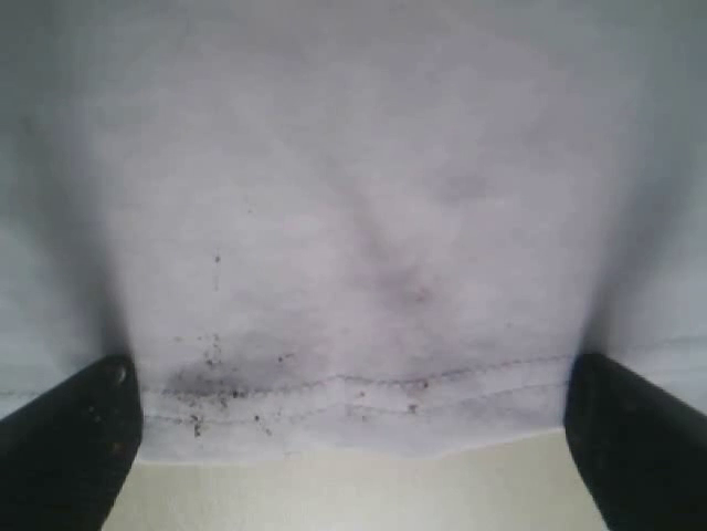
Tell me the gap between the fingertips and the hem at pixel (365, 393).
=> I estimate 0.3 centimeters.
